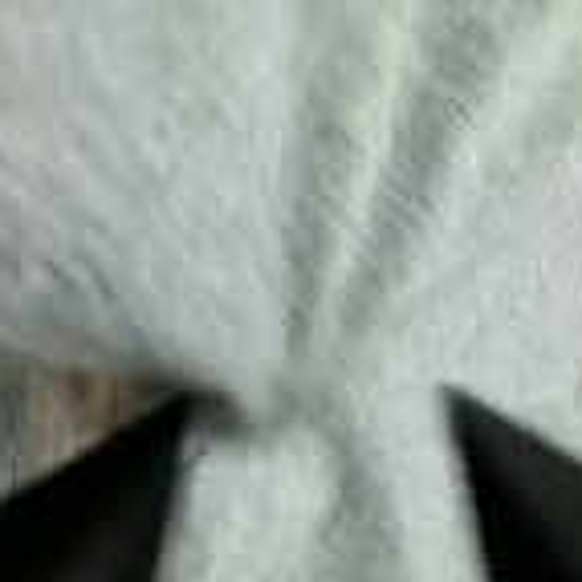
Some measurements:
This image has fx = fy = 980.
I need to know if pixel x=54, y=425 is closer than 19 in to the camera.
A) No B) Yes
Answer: B
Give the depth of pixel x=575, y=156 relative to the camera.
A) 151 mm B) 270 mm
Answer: B
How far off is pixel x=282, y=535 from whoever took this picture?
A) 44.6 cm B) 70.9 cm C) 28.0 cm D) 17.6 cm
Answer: C
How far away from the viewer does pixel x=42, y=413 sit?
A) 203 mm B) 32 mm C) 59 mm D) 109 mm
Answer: A
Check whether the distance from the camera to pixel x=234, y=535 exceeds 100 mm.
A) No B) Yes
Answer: B
